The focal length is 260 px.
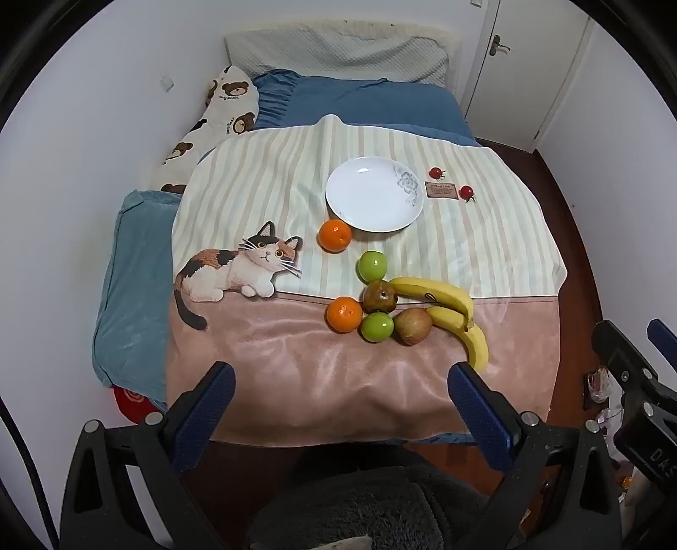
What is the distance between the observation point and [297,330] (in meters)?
0.272

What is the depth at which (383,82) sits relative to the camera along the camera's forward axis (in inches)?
39.14

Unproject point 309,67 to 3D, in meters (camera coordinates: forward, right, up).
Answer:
(1.012, -0.156, 1.151)

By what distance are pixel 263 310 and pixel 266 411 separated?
11.2cm

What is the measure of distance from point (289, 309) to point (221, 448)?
973 millimetres

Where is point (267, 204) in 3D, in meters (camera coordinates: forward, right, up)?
(0.341, -0.099, 0.114)

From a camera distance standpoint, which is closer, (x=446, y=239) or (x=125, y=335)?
(x=446, y=239)

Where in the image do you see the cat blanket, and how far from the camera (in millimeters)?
[254,351], 270 millimeters

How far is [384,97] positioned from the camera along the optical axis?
0.933m

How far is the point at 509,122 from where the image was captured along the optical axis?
1.492m

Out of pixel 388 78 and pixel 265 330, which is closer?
pixel 265 330

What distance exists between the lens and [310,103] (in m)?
0.927

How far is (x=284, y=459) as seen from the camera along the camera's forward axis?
0.856 m

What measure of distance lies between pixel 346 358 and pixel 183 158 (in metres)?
0.897

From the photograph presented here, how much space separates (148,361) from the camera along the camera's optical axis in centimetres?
47.4

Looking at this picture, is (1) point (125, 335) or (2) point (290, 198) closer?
(2) point (290, 198)

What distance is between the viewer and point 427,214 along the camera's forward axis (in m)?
0.321

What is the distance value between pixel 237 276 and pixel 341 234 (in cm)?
13.7

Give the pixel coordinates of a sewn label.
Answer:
[441, 189]
